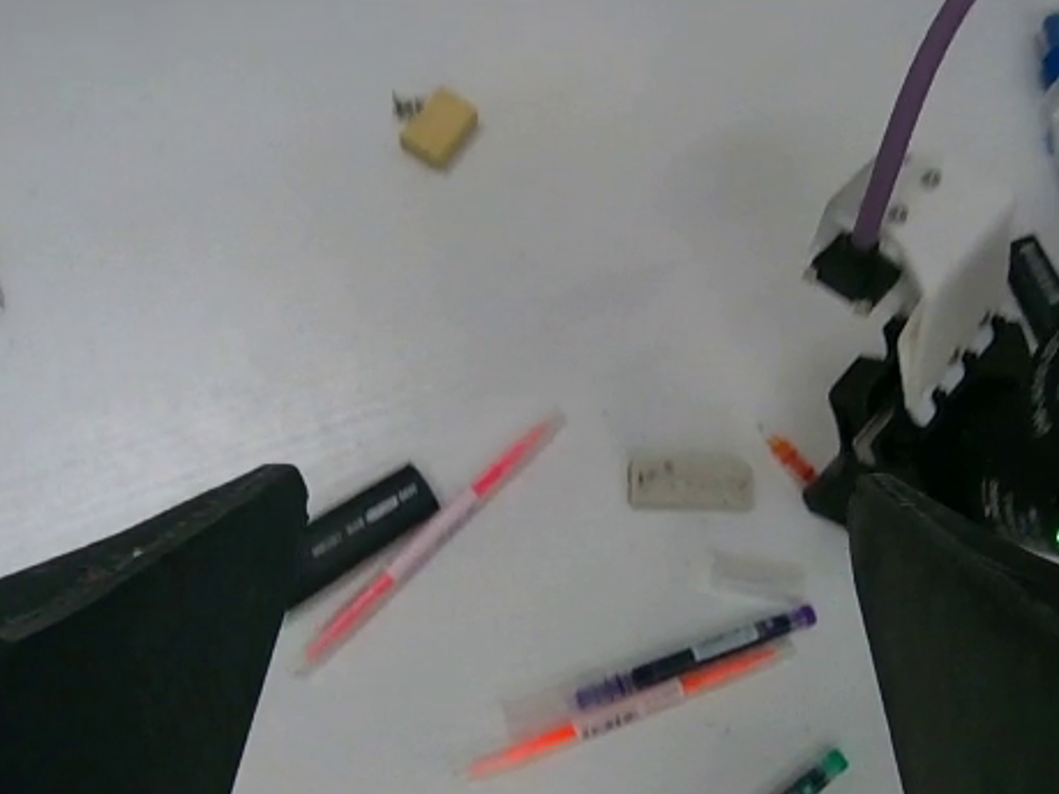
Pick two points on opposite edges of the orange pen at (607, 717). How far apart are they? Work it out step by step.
Physical size ~ 14.1 cm
Edges: (470, 769), (783, 651)
Apparent size = sqrt((783 - 470)**2 + (769 - 651)**2) = 335 px
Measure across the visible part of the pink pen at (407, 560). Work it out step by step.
Physical size ~ 14.4 cm
Edges: (305, 660), (554, 416)
Apparent size = sqrt((554 - 305)**2 + (660 - 416)**2) = 349 px
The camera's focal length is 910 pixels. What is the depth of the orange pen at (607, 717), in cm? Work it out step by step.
Distance from the camera = focal length * physical size / apparent size = 910 * 14.1 / 335 = 38.3 cm
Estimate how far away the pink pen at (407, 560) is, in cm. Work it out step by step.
Distance from the camera = focal length * physical size / apparent size = 910 * 14.4 / 349 = 37.5 cm
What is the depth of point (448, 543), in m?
0.383
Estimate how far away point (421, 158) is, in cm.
41.7
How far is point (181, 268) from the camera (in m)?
0.391
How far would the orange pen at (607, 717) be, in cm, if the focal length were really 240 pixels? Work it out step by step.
Distance from the camera = focal length * physical size / apparent size = 240 * 14.1 / 335 = 10.1 cm
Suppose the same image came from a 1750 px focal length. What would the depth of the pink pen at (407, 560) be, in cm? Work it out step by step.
Distance from the camera = focal length * physical size / apparent size = 1750 * 14.4 / 349 = 72.2 cm
